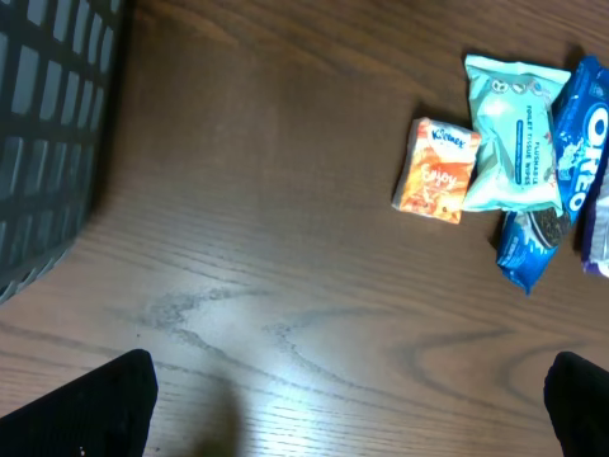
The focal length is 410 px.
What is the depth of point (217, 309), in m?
0.329
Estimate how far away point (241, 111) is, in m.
0.312
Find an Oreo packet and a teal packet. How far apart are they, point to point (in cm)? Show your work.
Oreo packet: pixel (536, 229), depth: about 33.4 cm
Teal packet: pixel (515, 88), depth: about 31.1 cm
Offset in the image plane: about 11.0 cm
Depth offset = 33.4 - 31.1 = 2.3 cm
Straight-line distance = sqrt(offset in the image plane^2 + depth offset^2) = sqrt(11.0^2 + 2.3^2) = 11.2 cm
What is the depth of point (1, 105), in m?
0.150
